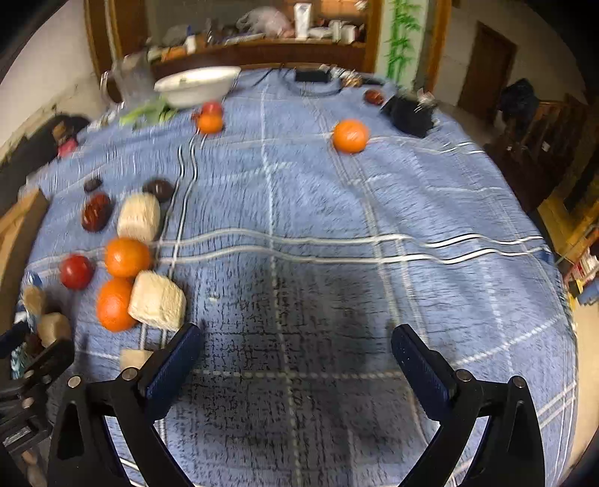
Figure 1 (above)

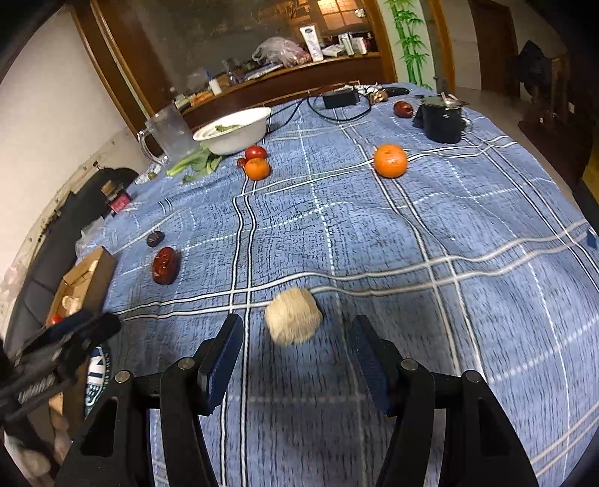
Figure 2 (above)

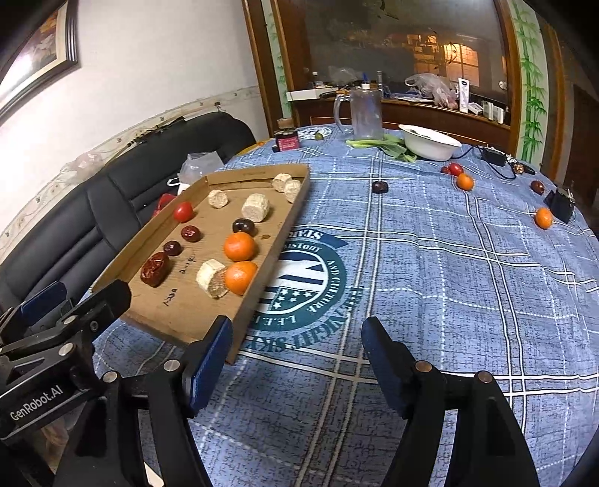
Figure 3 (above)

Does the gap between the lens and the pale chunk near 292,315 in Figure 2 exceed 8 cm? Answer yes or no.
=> yes
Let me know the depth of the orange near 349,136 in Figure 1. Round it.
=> 19 cm, roughly.
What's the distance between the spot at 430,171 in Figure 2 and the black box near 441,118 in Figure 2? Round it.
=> Straight line: 9 cm.
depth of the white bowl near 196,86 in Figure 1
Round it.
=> Estimated at 25 cm.
